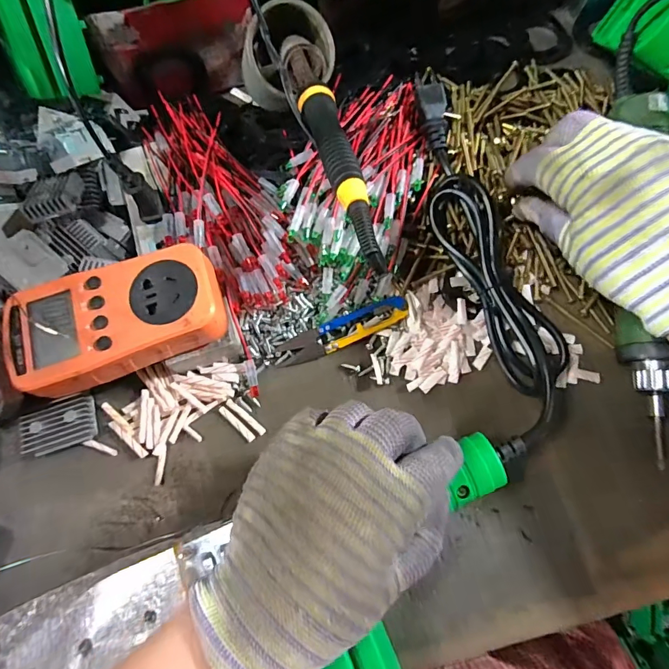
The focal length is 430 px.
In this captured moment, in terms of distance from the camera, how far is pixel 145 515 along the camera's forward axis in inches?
11.07

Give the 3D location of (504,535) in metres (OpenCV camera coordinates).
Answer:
(0.109, 0.129, 0.273)

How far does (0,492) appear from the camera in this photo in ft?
0.947

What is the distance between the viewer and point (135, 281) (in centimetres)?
26.3

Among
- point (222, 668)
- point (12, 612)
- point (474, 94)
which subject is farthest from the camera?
point (474, 94)

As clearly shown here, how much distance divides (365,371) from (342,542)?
0.501ft

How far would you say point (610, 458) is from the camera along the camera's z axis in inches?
11.04

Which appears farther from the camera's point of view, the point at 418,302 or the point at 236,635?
the point at 418,302

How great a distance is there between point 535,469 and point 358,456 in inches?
6.26

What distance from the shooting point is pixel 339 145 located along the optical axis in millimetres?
250

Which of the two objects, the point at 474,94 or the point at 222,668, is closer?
the point at 222,668

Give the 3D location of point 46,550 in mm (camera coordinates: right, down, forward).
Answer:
(-187, 140, 276)

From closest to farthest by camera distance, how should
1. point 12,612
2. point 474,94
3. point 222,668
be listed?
point 222,668
point 12,612
point 474,94

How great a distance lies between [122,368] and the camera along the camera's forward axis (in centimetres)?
26.1

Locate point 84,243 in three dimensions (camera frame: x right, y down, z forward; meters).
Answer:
(-0.180, -0.065, 0.306)

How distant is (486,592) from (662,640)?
0.696 metres

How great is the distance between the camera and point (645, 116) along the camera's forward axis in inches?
11.30

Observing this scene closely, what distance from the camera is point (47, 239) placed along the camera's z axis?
0.306 m

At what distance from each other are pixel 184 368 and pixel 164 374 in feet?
0.063

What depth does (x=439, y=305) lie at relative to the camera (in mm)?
314

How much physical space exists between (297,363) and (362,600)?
0.170 m

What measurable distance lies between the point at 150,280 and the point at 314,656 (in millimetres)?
215

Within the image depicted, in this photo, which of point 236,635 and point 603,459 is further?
point 603,459
